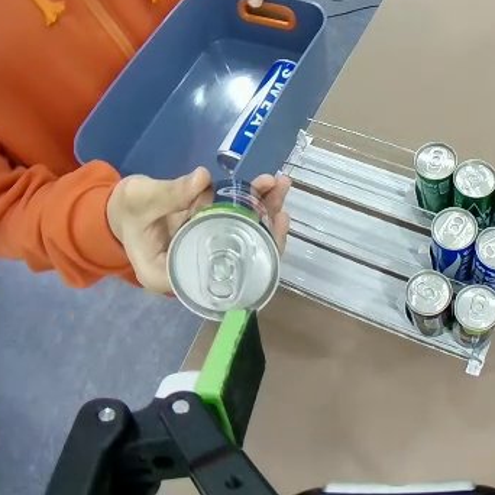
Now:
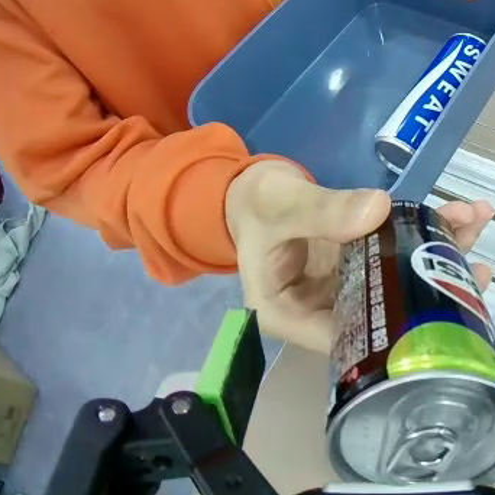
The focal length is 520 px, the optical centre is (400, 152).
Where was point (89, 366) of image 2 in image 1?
[30, 388]
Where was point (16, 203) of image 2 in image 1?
out of view
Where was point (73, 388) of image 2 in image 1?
[17, 410]
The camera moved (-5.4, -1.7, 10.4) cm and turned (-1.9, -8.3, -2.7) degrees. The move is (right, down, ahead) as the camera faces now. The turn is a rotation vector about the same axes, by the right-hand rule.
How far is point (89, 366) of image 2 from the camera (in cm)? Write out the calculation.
Same point in image 1: (30, 388)
Lens distortion: too large to triangulate
Depth ~ 151.8 cm
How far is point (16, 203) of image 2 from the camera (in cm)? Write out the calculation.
Same point in image 1: out of view, so can't triangulate
Depth ~ 194.8 cm
